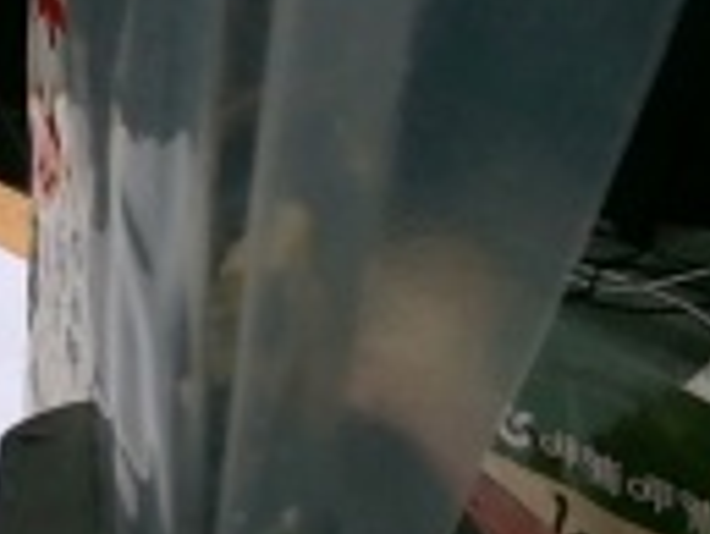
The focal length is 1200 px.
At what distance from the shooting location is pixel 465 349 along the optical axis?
0.064m

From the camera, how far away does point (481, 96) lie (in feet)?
0.188

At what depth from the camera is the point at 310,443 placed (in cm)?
6.3

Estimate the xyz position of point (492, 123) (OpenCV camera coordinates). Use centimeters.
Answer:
(0.6, -0.6, 5.8)

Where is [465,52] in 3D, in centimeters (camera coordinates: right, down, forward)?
(0.4, -0.9, 5.6)

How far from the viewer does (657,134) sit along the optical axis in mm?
2206

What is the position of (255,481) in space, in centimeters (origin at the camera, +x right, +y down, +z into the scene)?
(-0.5, 1.1, 6.3)

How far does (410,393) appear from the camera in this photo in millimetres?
64

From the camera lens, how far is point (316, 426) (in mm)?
63

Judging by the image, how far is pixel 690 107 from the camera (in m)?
2.174

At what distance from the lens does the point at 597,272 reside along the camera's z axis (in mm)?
2141

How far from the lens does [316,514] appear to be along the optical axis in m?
0.065
